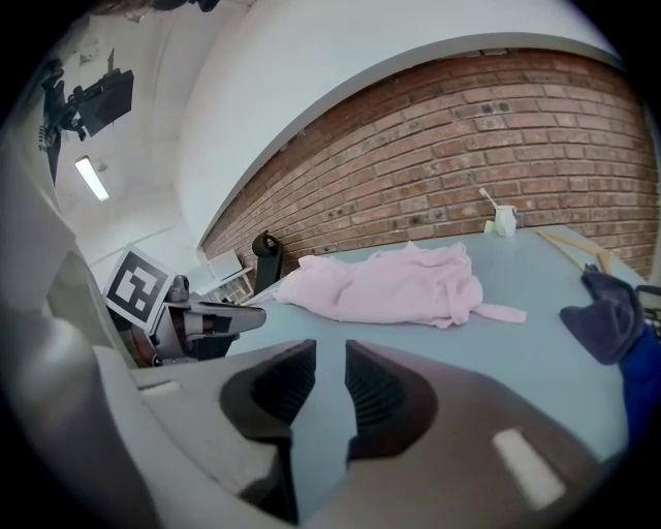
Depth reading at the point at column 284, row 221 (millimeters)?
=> 1019 millimetres
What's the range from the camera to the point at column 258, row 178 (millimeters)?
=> 989 millimetres
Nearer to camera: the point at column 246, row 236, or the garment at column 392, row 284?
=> the garment at column 392, row 284
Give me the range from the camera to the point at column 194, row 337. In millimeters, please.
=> 134 millimetres
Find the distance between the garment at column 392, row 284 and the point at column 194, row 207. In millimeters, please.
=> 2669 millimetres
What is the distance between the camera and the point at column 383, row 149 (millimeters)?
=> 530 millimetres
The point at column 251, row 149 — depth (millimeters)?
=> 728 millimetres
